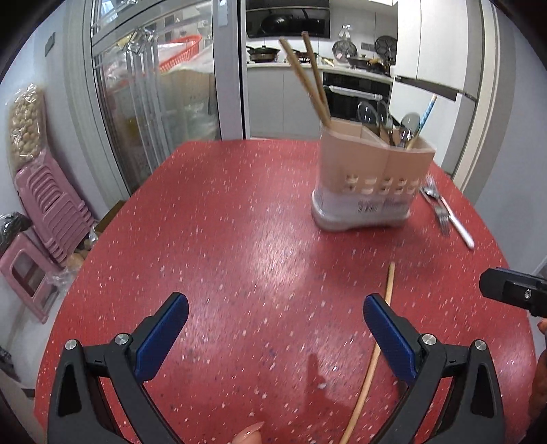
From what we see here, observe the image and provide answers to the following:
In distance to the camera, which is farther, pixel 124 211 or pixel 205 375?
pixel 124 211

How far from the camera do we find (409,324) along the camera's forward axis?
2.92 inches

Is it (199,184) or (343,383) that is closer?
(343,383)

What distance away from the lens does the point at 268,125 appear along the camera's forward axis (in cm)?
187.0

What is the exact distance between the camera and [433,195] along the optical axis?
13.30 inches

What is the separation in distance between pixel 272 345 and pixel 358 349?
8.2 centimetres

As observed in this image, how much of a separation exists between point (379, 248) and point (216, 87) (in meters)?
0.536

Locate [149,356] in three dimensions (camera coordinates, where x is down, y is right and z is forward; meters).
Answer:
(0.048, -0.050, 0.061)

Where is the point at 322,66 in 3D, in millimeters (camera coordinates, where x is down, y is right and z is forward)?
(-1409, 392, 1332)

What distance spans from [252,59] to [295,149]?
187.2cm

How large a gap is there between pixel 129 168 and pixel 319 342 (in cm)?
104.4

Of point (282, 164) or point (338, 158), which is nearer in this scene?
point (338, 158)

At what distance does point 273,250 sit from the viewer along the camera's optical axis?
0.257m

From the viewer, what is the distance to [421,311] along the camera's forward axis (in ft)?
0.617

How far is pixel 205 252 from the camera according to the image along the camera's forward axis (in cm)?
25.6

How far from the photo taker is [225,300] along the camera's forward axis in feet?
0.687

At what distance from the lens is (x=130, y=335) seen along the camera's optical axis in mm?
63

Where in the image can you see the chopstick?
(370, 374)
